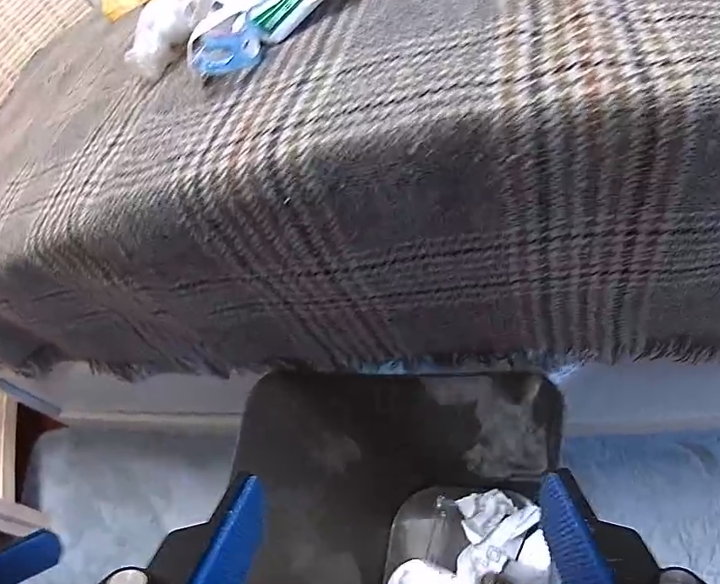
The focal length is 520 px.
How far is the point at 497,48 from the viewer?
0.16 m

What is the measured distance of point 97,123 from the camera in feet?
0.93

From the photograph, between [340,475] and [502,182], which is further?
[340,475]

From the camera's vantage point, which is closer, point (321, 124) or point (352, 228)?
point (321, 124)

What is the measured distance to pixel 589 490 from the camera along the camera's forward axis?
411mm

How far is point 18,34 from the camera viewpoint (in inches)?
26.53

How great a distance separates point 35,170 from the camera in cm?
30.2

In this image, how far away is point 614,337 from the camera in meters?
0.23

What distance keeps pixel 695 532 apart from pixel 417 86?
42.8 centimetres

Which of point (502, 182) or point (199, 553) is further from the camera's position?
point (502, 182)

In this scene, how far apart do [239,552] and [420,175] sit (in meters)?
0.12

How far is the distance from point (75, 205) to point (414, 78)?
6.78 inches

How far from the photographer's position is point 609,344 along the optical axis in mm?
241

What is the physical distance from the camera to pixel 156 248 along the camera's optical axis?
215 millimetres

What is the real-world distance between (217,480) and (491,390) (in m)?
0.43

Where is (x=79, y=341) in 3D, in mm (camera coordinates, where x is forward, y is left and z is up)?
(336, 203, -31)

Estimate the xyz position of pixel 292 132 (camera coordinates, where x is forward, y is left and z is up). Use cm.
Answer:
(17.5, 2.4, 5.6)

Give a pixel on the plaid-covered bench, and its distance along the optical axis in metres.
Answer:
(568, 133), 0.138 metres
